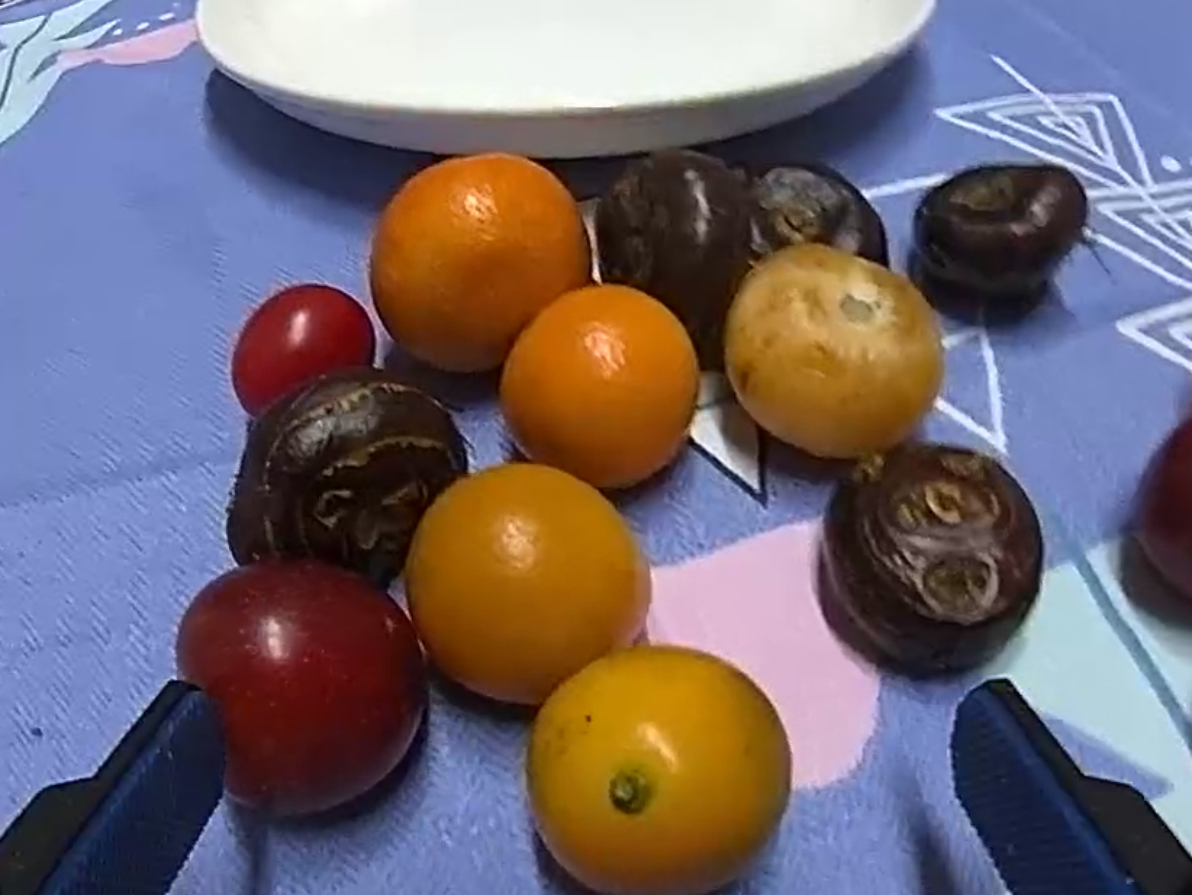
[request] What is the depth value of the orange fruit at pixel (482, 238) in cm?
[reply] 16.1
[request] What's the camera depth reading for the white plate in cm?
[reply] 30.4
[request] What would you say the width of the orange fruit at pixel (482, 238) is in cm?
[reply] 4.4
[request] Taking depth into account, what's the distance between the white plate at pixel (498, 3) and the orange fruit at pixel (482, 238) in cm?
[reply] 19.1
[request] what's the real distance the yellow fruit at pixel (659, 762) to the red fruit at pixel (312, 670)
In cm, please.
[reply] 4.7
